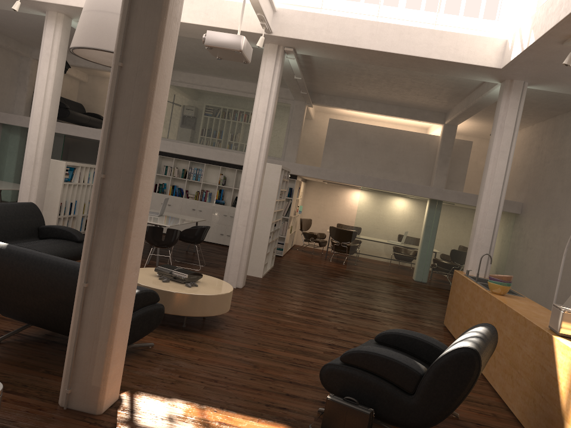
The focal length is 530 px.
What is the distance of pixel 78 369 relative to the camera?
4576mm

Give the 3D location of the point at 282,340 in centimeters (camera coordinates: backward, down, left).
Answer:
(-780, 187, 4)

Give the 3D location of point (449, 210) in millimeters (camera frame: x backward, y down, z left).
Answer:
(-16080, -108, -4959)

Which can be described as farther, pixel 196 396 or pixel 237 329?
pixel 237 329

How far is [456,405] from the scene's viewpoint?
4.76m

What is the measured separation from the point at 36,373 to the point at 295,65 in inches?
339

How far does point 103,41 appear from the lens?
23.8 feet

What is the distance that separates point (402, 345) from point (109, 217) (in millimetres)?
3628

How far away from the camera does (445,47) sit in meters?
9.56

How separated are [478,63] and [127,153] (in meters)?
7.29

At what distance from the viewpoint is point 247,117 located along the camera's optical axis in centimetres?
1733

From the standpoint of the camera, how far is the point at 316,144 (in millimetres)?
20877

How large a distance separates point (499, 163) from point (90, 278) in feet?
27.0

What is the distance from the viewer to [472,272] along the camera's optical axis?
10357 millimetres

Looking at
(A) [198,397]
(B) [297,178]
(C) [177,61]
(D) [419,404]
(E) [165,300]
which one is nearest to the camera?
(D) [419,404]

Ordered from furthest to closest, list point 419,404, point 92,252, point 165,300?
point 165,300
point 419,404
point 92,252

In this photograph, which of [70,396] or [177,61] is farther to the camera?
[177,61]

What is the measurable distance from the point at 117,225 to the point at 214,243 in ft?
41.9

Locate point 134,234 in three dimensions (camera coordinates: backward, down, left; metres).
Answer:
(-4.58, 0.18, 1.31)

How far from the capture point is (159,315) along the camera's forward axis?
6.35 meters

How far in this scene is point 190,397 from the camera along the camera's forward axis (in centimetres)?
527

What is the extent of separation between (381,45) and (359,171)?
7.90 meters

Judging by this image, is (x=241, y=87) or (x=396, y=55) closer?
(x=396, y=55)
